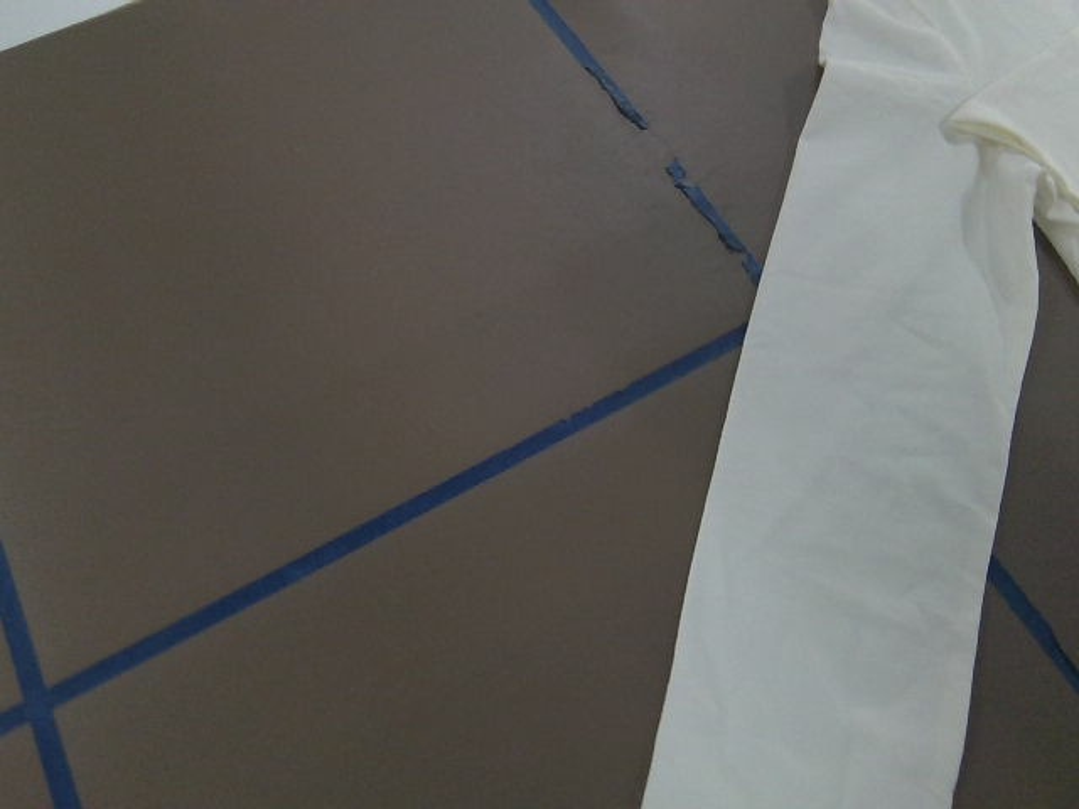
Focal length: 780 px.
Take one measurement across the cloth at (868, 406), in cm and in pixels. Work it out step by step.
Real size ≈ 13.8 cm
Endpoints: (736, 374), (1009, 440)
Apparent size = √((1009 − 736)² + (440 − 374)²) = 281 px
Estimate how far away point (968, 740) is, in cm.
33.6
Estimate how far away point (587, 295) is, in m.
0.422
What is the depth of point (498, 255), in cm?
43.2
